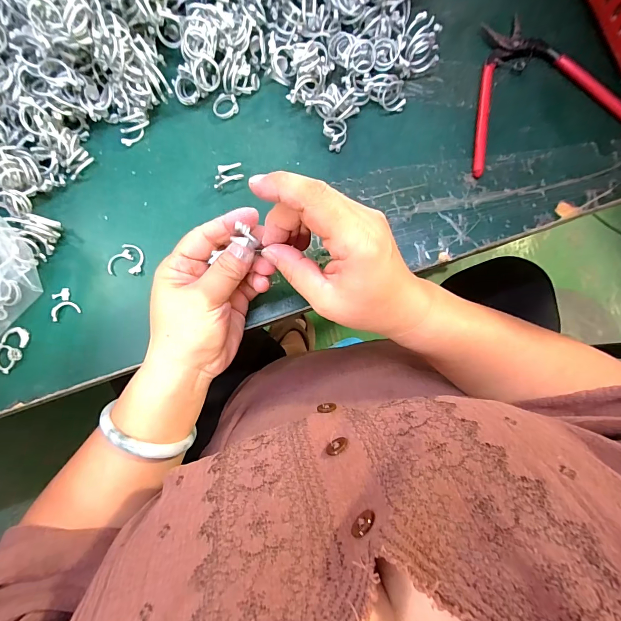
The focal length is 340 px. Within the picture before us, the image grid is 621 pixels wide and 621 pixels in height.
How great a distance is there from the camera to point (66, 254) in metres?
0.30

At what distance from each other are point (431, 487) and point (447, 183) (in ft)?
0.85

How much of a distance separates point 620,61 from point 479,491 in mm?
382

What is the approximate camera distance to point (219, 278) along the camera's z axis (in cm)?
22.7

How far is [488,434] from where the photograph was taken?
6.58 inches

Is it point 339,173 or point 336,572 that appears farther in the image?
point 339,173

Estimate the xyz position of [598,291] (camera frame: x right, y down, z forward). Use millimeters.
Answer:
(837, -49, 1034)

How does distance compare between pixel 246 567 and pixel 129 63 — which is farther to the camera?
pixel 129 63

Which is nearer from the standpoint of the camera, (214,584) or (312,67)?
(214,584)

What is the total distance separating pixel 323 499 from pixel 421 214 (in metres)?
0.24

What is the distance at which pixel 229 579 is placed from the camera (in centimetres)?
13.2

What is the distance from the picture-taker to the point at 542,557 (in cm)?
12.1

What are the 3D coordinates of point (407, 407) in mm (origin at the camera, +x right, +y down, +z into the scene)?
(56, 57, 197)

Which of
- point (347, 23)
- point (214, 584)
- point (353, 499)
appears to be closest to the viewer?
point (214, 584)

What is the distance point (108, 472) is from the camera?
0.22 m

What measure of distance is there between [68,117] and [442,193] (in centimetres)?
33.2

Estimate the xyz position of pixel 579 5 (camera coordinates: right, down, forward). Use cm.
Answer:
(23.6, -26.6, 33.2)

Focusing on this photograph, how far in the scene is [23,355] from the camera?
28.5 cm

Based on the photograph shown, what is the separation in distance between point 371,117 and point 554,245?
0.96 m

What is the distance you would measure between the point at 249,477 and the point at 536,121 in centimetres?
37.4

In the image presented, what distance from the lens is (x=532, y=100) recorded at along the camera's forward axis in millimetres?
328

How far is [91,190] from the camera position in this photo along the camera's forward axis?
1.030ft

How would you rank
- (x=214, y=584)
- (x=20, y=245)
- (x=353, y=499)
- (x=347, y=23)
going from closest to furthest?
(x=214, y=584)
(x=353, y=499)
(x=20, y=245)
(x=347, y=23)
